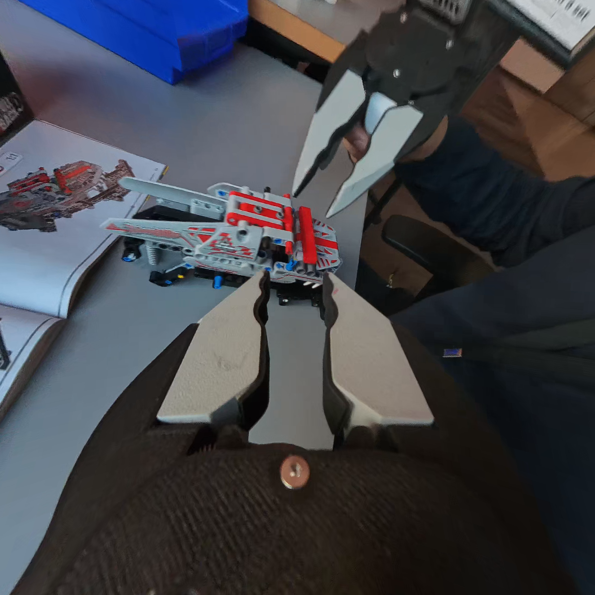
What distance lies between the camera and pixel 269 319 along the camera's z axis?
0.784 ft

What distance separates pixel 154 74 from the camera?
0.341m

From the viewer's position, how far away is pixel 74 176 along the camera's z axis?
0.786ft

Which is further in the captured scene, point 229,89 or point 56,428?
point 229,89

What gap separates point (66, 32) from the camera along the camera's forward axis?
0.326m

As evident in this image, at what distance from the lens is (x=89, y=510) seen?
0.048m

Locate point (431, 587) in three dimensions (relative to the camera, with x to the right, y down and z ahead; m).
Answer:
(0.020, 0.043, 0.037)

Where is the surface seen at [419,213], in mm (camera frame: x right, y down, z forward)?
(787, -540, 1615)

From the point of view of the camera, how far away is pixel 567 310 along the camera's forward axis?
0.188 meters

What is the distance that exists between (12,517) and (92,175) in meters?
0.269

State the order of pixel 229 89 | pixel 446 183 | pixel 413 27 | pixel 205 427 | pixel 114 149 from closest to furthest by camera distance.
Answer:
pixel 205 427 → pixel 413 27 → pixel 114 149 → pixel 446 183 → pixel 229 89

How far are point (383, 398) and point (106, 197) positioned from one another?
0.977 ft

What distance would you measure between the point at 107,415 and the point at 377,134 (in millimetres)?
230

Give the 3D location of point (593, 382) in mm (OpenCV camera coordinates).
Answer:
(181, 52, 152)

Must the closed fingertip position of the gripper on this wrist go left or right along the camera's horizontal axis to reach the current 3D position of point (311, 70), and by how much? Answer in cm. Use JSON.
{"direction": "right", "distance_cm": 2.8}

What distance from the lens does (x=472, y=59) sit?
18.2 cm

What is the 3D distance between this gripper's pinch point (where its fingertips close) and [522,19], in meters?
0.695

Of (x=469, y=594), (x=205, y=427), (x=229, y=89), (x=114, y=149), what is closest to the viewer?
(x=469, y=594)

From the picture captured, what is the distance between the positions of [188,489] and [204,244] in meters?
0.149

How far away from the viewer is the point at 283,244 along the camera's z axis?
17.5 centimetres

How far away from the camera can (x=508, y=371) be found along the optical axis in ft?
0.607

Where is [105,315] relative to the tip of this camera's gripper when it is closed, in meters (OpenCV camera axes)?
(-0.151, 0.029, 0.044)

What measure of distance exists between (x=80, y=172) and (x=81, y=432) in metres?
0.236

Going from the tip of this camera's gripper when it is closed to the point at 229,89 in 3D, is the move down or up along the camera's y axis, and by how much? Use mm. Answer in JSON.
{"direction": "up", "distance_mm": 308}

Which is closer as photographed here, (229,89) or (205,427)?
(205,427)

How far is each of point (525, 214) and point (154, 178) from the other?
44.2 centimetres

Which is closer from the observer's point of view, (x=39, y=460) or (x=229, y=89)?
(x=39, y=460)
